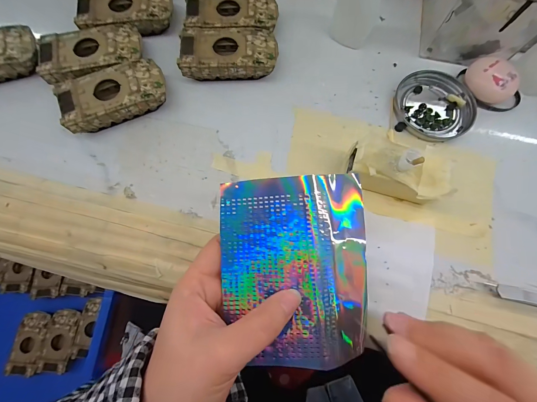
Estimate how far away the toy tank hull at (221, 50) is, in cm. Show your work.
Edge pixels: (180, 52), (278, 54)
Real size ≈ 10.2 cm
Apparent size = √((278 − 180)² + (54 − 52)²) = 98 px
Focal length ≈ 260 px
Depth = focal length × real size ÷ apparent size = 260 × 10.2 ÷ 98 = 27.1 cm
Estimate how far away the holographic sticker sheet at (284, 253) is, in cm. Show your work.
Edge pixels: (300, 175), (300, 368)
Real size ≈ 12.7 cm
Apparent size = 368 − 175 = 193 px
Depth = focal length × real size ÷ apparent size = 260 × 12.7 ÷ 193 = 17.1 cm
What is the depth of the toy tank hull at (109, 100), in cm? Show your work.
Edge pixels: (60, 112), (165, 79)
Real size ≈ 10.7 cm
Apparent size = √((165 − 60)² + (112 − 79)²) = 110 px
Depth = focal length × real size ÷ apparent size = 260 × 10.7 ÷ 110 = 25.3 cm
